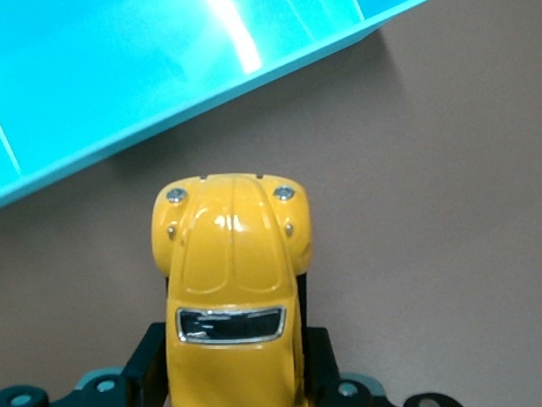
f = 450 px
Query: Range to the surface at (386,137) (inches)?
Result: 12.6 in
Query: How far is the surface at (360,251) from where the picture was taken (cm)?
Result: 32.9 cm
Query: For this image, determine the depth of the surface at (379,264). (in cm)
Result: 33.1 cm
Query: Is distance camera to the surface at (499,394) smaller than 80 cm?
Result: Yep
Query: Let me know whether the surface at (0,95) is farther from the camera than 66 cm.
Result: Nope
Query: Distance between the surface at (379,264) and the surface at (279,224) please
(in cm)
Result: 21.8 cm
